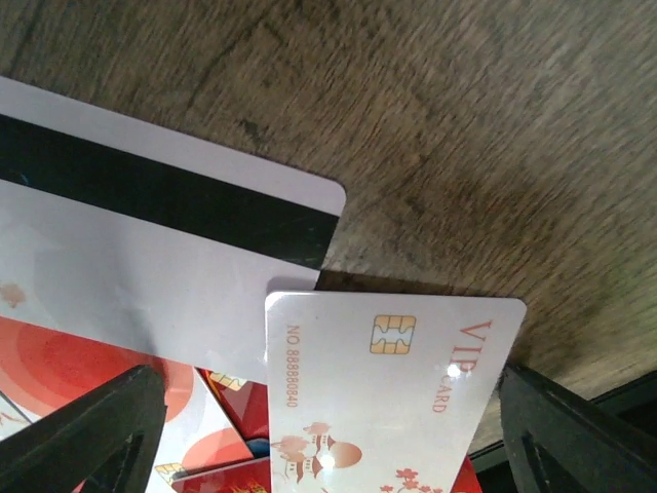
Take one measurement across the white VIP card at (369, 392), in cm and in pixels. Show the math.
Physical size ≈ 5.4 cm
Edges: (269, 392), (491, 392)
Size in the image = 491 - 269 = 222 px
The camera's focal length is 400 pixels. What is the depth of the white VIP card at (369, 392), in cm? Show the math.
Distance from the camera = focal length × physical size / size in the image = 400 × 5.4 / 222 = 9.7 cm
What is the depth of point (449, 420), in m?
0.101
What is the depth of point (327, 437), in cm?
10.6
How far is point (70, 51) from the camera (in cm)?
6.2
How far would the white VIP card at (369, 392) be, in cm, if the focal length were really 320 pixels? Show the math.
Distance from the camera = focal length × physical size / size in the image = 320 × 5.4 / 222 = 7.8 cm
